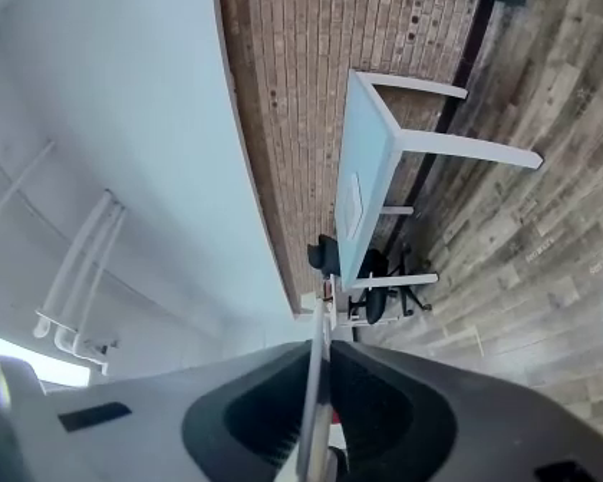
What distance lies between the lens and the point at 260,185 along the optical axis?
1.865 m

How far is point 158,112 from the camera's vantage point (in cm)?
117.2

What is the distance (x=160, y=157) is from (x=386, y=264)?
2.146 m

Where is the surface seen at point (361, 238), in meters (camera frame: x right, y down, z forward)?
(0.294, -0.011, 1.044)

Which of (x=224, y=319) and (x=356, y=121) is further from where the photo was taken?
(x=224, y=319)

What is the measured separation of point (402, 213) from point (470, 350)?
4.435 feet

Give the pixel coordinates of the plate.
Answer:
(312, 432)

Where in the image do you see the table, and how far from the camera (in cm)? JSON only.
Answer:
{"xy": [365, 175], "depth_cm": 85.0}

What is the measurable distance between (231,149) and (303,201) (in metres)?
0.816

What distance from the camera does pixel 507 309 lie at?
81.8 cm

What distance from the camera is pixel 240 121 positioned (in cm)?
137.9

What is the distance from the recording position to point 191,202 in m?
1.850

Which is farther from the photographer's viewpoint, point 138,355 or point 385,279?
point 138,355

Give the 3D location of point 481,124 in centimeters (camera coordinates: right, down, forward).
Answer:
(105.5, -70.8, 94.5)

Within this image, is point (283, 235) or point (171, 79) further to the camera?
point (283, 235)

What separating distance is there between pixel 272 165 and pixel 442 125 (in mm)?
1337

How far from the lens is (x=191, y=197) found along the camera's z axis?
1.793 meters

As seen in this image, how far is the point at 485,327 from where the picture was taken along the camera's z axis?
96.9 centimetres

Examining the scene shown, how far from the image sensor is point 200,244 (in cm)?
239.5
